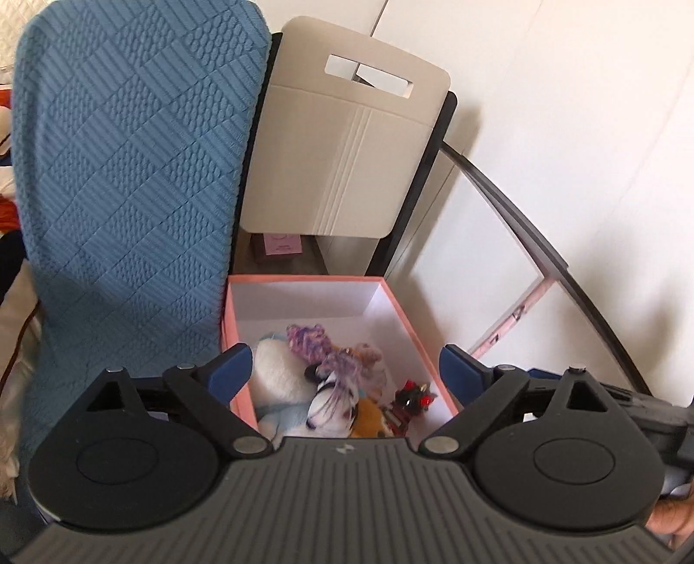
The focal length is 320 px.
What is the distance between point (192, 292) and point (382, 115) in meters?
0.42

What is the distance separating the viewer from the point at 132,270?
0.40 metres

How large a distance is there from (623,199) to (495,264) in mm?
272

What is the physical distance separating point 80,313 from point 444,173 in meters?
0.80

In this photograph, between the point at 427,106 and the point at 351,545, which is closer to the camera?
the point at 351,545

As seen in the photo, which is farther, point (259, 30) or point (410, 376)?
point (410, 376)

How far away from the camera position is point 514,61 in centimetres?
50.1

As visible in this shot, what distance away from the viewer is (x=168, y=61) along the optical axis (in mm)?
254

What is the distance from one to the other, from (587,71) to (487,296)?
467mm

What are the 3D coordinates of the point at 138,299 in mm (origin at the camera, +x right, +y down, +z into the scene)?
(-329, 32, 424)

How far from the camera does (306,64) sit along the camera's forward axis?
0.40 m

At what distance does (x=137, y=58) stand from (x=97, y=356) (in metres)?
0.47

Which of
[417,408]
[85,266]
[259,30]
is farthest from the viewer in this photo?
[417,408]

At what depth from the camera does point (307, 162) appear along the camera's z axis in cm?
51.4

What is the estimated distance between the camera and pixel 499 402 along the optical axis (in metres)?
0.08

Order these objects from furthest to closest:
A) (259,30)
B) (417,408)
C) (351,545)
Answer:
(417,408) → (259,30) → (351,545)

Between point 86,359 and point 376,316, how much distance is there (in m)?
0.58

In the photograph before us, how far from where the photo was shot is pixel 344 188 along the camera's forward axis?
580mm

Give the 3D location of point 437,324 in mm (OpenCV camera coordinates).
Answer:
(188, 103, 703)

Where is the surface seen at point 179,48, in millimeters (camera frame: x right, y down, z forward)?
(-187, -248, 249)

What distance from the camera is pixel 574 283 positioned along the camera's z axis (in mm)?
422

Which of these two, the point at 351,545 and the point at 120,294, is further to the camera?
the point at 120,294

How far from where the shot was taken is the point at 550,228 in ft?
1.53
